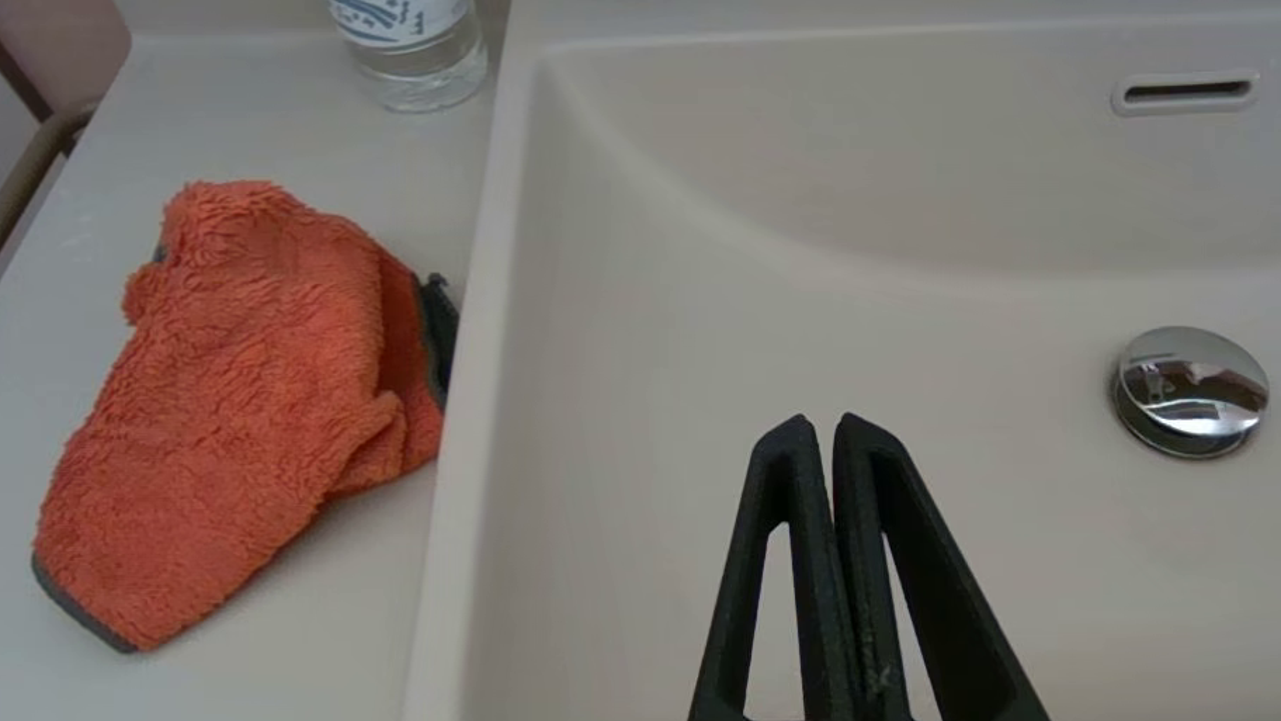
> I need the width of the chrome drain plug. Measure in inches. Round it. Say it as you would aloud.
three inches
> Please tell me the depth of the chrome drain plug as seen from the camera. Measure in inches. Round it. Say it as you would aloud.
sixteen inches
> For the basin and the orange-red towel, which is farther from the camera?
the basin
